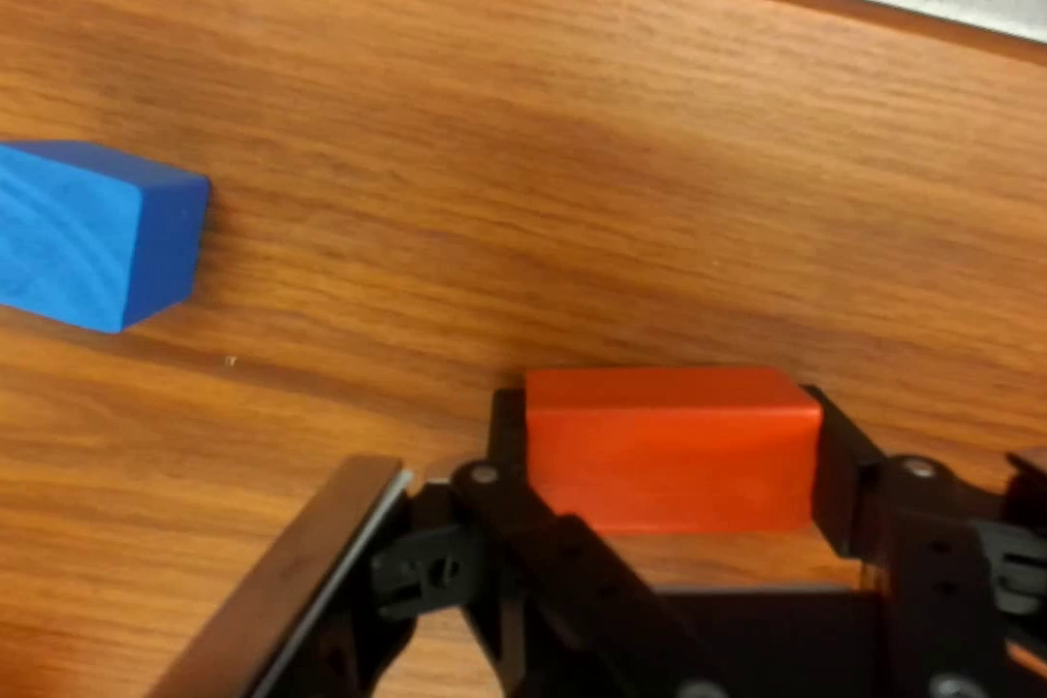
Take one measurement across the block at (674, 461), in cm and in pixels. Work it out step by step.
Actual span ≈ 3.6 cm
Edge pixels: (673, 368), (676, 533)
Span in pixels = √((676 - 673)² + (533 - 368)²) = 165 px
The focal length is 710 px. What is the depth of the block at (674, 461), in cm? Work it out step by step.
Distance = focal length × actual span / span in pixels = 710 × 3.6 / 165 = 15.5 cm
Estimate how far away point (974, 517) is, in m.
0.117
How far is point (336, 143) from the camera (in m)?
0.155
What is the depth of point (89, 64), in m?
0.151
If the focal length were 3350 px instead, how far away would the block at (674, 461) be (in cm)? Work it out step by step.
Distance = focal length × actual span / span in pixels = 3350 × 3.6 / 165 = 73.1 cm
